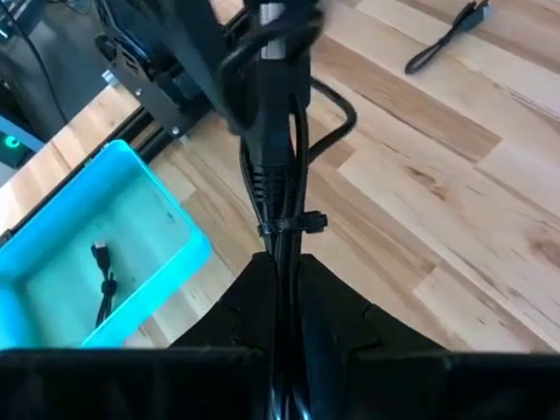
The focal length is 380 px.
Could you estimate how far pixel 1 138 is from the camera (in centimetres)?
151.2

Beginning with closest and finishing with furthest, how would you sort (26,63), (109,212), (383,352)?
(383,352) < (109,212) < (26,63)

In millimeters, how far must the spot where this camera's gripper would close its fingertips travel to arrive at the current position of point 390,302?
282

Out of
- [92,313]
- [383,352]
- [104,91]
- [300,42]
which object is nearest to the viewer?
[383,352]

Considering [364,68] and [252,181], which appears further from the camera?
[364,68]

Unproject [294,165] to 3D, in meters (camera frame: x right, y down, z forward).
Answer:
(0.004, -0.013, 0.110)

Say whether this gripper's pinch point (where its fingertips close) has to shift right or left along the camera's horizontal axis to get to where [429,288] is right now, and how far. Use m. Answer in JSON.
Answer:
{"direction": "right", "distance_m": 0.136}

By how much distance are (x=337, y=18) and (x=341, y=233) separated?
0.30 metres

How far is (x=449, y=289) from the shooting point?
0.35 meters

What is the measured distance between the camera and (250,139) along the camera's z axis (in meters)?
0.11

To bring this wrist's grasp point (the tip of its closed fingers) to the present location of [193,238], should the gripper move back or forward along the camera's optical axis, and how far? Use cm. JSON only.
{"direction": "forward", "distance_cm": 27.0}

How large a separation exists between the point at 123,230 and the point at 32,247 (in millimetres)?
118

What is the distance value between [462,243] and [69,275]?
0.46 meters

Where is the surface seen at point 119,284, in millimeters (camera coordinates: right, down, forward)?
(-196, 90, 446)

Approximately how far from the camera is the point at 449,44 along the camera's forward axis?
45.4cm

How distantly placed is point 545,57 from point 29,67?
7.486 feet

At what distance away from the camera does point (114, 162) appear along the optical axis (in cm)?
45.5

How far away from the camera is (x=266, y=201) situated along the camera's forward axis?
0.357 feet

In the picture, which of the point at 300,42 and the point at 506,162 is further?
the point at 506,162

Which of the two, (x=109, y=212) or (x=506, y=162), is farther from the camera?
(x=109, y=212)

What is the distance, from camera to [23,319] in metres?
0.44

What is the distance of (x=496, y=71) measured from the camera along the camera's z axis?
1.395 feet

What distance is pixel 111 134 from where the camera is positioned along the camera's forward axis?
20.53 inches

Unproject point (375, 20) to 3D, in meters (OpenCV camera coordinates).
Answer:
(0.121, -0.245, 0.498)

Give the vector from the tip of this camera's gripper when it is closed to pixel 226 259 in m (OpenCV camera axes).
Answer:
(-0.063, 0.036, 0.316)

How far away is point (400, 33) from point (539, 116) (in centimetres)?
18.6

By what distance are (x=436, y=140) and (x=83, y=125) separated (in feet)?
1.63
